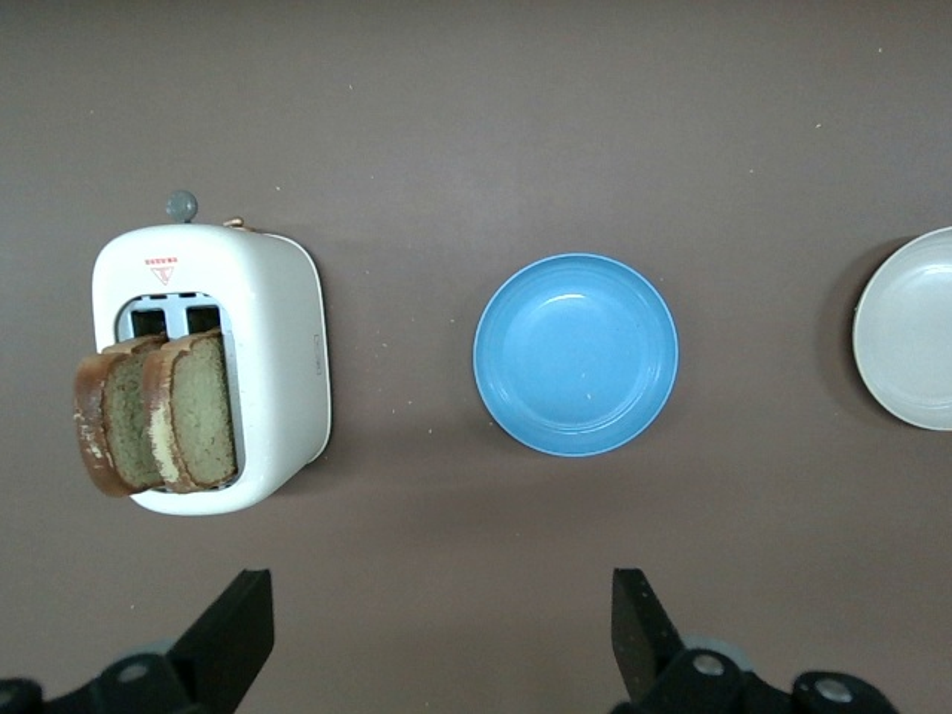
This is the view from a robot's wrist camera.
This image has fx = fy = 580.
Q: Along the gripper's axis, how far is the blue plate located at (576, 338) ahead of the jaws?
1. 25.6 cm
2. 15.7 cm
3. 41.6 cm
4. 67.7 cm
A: 3
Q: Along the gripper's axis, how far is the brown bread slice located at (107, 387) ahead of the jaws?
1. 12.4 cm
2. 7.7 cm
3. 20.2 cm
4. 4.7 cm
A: 3
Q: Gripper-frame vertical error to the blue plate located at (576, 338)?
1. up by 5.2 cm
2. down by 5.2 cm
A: 1
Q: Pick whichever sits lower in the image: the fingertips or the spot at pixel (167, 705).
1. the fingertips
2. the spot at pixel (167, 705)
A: 2
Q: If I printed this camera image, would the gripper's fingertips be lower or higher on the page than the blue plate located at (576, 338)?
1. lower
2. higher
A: 1
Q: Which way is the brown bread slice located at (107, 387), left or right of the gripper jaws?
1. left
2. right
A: 1
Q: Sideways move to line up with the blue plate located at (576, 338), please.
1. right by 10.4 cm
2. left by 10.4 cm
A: 1
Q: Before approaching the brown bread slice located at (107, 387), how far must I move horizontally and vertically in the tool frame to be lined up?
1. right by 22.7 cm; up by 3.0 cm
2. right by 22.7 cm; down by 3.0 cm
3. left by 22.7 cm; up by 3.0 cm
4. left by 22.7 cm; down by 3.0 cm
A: 3
